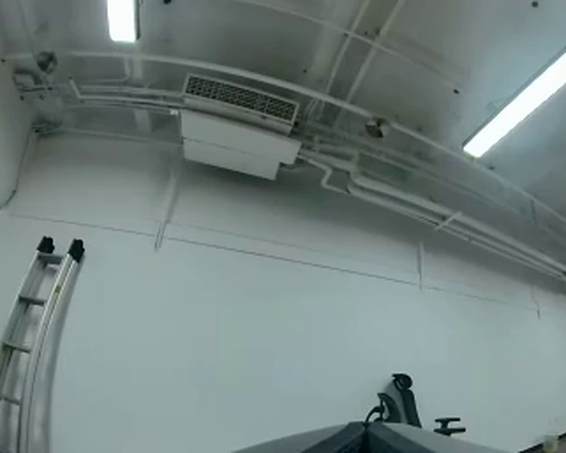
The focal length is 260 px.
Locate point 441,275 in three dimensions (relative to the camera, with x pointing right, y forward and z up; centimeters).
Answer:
(794.0, 1183.3, -221.9)

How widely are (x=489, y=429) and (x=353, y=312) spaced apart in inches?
364.99

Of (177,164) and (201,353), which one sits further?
(177,164)

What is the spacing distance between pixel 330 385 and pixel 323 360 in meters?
0.976

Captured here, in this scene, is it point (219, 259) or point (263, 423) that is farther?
point (219, 259)

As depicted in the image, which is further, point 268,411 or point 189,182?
point 189,182

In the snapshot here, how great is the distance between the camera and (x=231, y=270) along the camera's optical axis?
416.39 inches

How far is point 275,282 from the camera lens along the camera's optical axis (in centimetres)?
1049.8

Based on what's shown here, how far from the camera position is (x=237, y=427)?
7530 mm

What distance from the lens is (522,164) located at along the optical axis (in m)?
11.313

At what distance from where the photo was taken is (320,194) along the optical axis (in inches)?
518.33

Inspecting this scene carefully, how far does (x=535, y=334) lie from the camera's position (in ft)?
35.132

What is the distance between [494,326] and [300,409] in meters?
11.306

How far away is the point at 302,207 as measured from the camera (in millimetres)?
12601

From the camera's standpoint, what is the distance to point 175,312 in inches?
371.65

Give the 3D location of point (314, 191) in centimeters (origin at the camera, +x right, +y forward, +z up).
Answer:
(146.4, 1320.3, 170.8)

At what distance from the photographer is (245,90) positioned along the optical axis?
953.6 cm

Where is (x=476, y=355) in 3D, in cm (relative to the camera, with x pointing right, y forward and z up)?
(931.3, 966.9, -600.5)

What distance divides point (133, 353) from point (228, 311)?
361.3 cm

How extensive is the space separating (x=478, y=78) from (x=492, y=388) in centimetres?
1465.2

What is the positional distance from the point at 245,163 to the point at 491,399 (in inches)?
625.06
